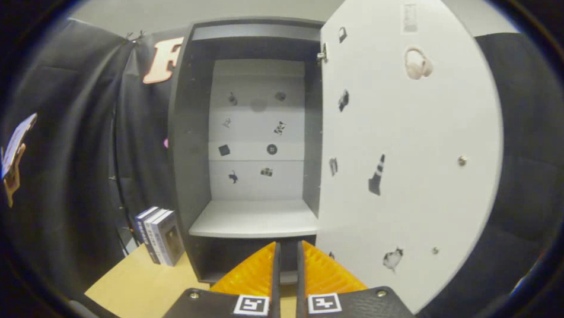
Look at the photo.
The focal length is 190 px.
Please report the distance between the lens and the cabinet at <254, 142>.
It's about 700 millimetres away.
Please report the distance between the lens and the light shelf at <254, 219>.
It's about 504 millimetres away.
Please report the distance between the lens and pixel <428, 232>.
It's about 123 millimetres away.
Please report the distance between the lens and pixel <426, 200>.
It's about 131 millimetres away.
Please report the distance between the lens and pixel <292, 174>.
It's about 719 millimetres away.
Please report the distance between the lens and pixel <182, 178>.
It's about 420 millimetres away.
